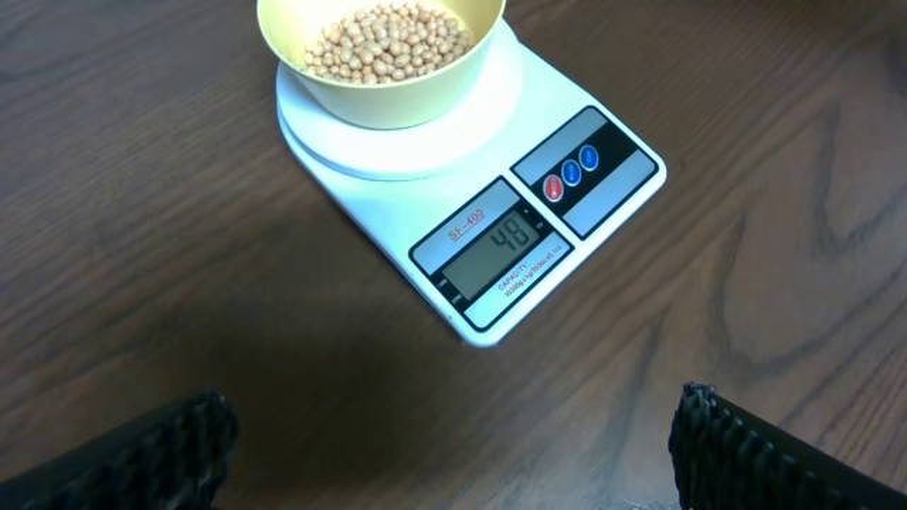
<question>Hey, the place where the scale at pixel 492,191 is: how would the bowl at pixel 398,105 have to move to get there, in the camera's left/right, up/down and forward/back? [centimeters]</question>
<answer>4.6 cm right / 3.6 cm down / 3.1 cm forward</answer>
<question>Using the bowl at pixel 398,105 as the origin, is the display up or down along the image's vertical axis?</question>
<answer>down</answer>
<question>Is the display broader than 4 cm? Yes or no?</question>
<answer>no</answer>
